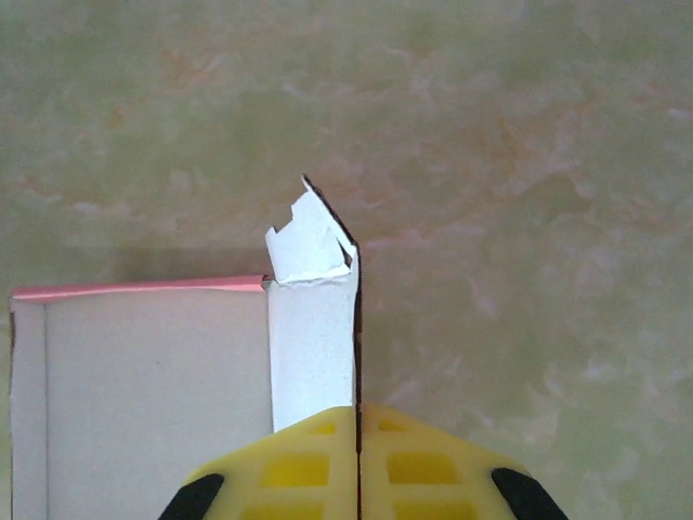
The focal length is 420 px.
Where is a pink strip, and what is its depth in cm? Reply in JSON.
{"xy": [41, 295], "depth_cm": 24.2}
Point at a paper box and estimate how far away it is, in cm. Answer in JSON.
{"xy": [143, 381], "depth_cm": 24.6}
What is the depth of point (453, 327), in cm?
25.2
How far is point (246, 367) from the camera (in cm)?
24.7
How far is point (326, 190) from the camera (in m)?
0.256
